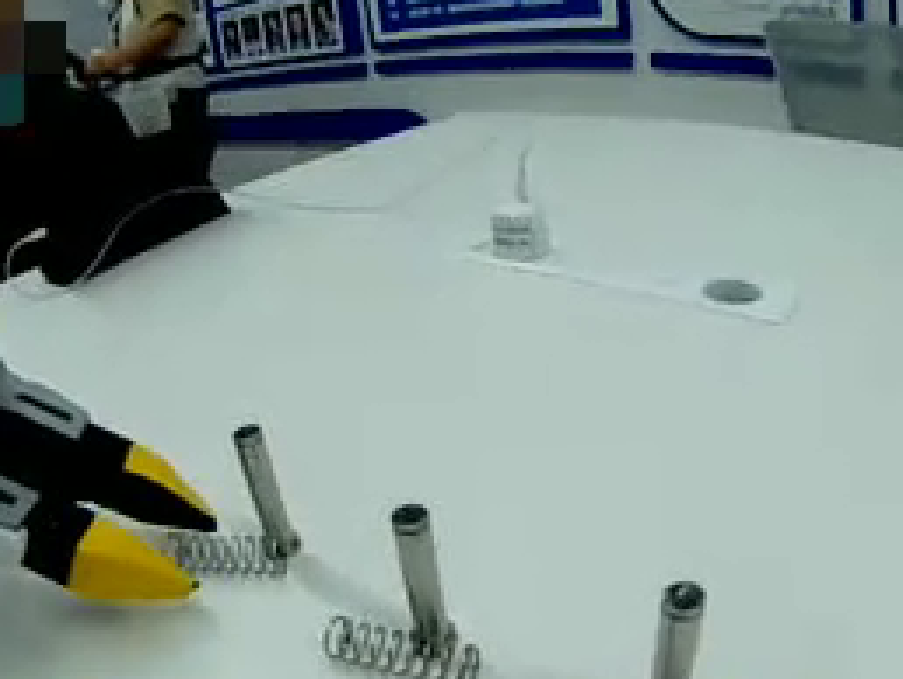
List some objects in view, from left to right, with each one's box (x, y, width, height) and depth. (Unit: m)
1. metal spring: [161, 532, 126, 46], 0.295 m
2. metal cylindrical pin: [234, 424, 67, 136], 0.290 m
3. metal cylindrical pin: [392, 504, 63, 150], 0.220 m

